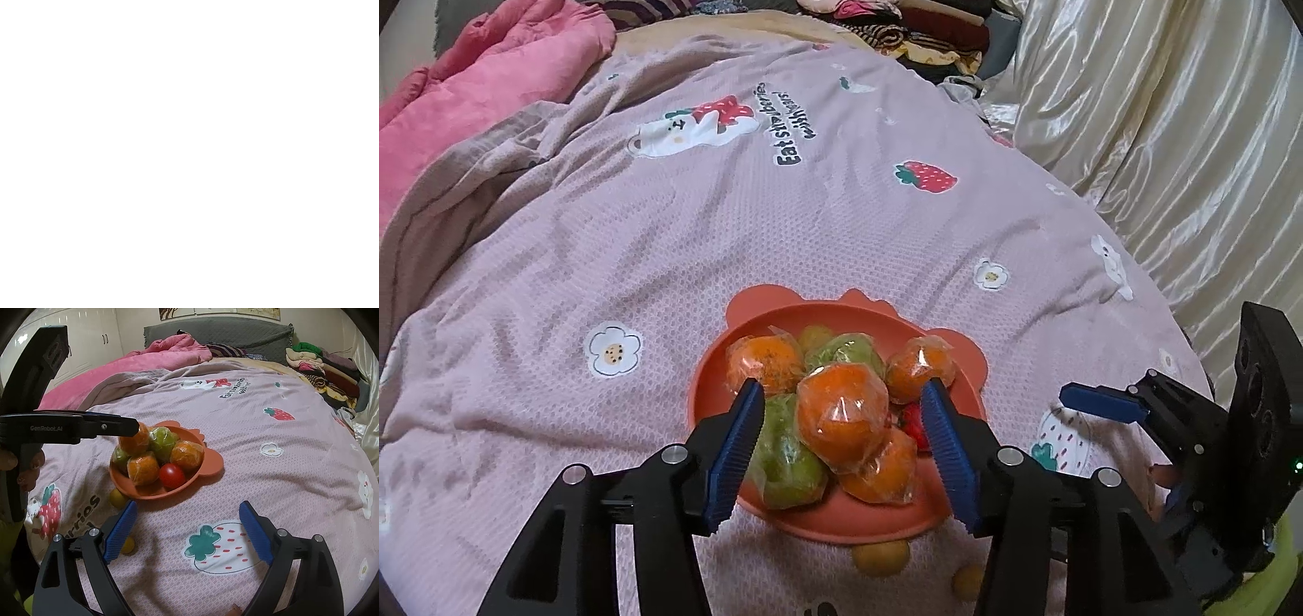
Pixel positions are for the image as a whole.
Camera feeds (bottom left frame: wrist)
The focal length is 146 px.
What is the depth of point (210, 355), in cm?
104.5
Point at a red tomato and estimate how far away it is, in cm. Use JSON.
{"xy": [171, 475], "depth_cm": 16.2}
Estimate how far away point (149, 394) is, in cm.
37.6
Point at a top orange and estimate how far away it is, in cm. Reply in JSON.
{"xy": [135, 440], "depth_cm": 15.6}
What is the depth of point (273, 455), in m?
0.173
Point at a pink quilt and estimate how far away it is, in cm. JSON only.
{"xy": [142, 362], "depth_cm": 48.6}
